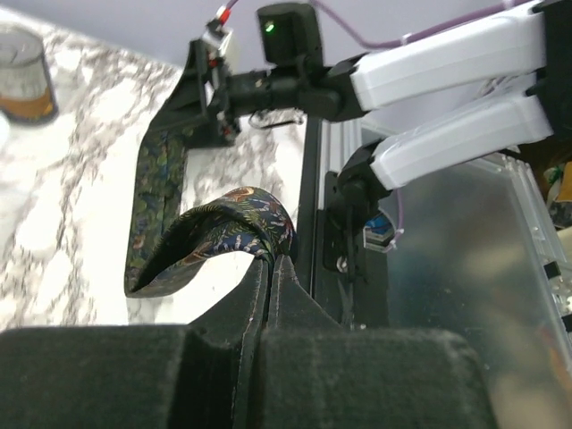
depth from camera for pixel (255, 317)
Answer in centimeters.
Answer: 8.2 cm
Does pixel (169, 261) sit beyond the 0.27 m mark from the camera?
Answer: no
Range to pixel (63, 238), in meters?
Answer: 0.434 m
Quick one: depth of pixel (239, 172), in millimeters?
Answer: 584 mm
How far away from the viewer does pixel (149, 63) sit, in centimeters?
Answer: 64.9 cm
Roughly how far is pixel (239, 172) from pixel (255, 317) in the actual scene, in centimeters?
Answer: 51.8 cm
